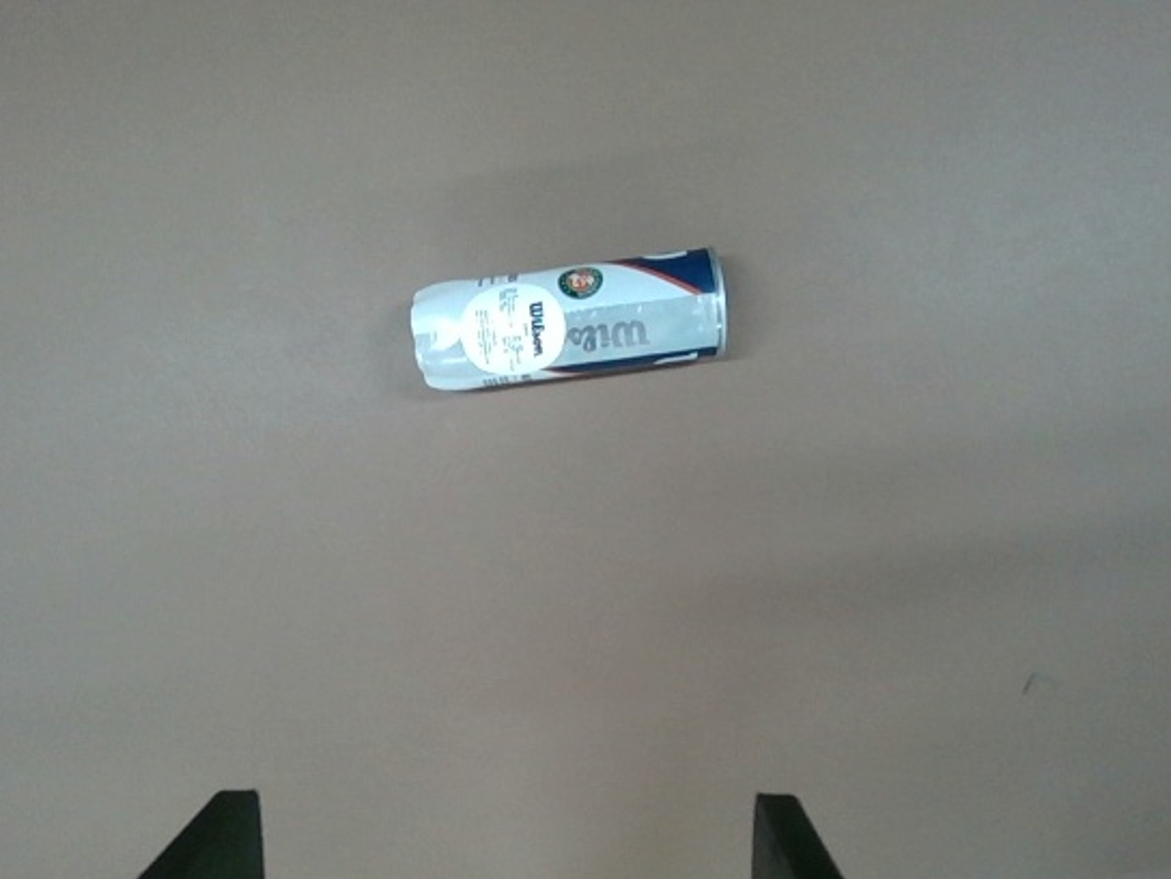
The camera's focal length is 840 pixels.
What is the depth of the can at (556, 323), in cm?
56.0
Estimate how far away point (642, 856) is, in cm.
69.2
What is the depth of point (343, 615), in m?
0.66
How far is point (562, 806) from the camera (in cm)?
68.7
